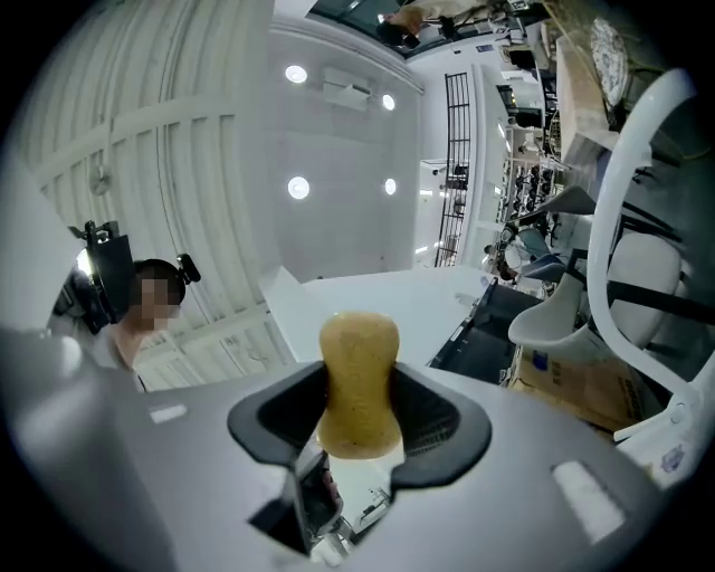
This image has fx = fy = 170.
Query: which is nearer, point column 206, row 283 or point column 450, row 361
Format: JSON
Result: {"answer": "point column 450, row 361"}
Query: which is nearer, point column 366, row 257 or point column 297, row 339
Format: JSON
Result: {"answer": "point column 297, row 339"}
Query: which is nearer, point column 327, row 172 or point column 374, row 253
Format: JSON
Result: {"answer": "point column 327, row 172"}
Query: Give the depth of point column 409, row 191 relative to the camera. Use m. Format: JSON
Result: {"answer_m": 6.01}
Query: Quick check: how far is point column 409, row 191 from point column 206, row 283 in m? Format: JSON
Result: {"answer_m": 6.81}
